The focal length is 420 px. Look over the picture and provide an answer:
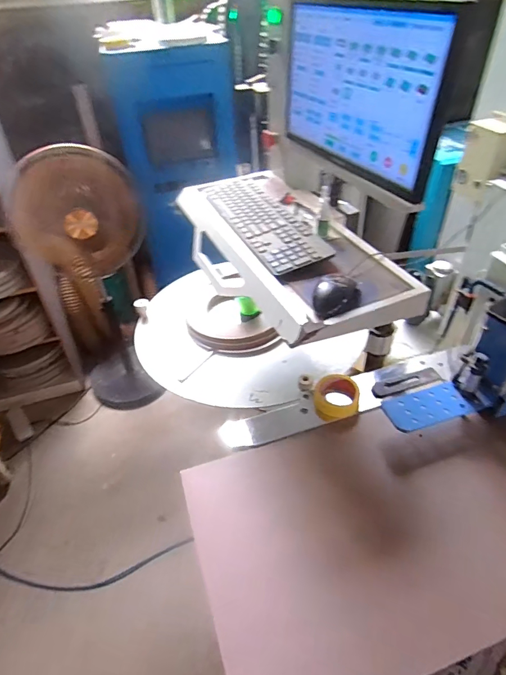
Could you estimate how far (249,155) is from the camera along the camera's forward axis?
1812 millimetres

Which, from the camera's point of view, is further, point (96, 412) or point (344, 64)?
point (96, 412)

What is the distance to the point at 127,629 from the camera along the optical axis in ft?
4.785

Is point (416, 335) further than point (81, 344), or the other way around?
point (81, 344)

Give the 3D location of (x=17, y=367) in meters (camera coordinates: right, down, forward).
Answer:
(-1.131, 0.146, 1.988)

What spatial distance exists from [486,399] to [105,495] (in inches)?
58.14

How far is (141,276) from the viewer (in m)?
2.492

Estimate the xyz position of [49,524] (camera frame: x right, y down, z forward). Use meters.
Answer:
(-0.817, 0.748, 1.663)

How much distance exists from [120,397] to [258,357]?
1387mm

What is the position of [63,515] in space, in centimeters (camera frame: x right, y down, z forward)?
(-75.8, 71.4, 166.2)

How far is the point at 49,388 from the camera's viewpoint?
2.173 meters

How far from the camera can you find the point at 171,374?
1072 mm

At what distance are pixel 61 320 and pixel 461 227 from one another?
5.647 ft

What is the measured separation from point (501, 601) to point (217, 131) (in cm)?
161.6

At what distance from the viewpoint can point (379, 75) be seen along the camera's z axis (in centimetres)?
67.8

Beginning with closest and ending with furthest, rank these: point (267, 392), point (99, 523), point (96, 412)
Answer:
point (267, 392)
point (99, 523)
point (96, 412)

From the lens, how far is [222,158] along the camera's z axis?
1671mm

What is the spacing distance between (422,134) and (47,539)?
181.6 centimetres

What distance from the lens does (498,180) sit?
109.8 centimetres

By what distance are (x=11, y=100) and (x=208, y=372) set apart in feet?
5.954

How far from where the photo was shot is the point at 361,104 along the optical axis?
0.728m

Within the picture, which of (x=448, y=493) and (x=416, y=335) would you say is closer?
(x=448, y=493)

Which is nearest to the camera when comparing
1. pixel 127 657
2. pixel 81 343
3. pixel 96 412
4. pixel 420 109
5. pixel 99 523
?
pixel 420 109
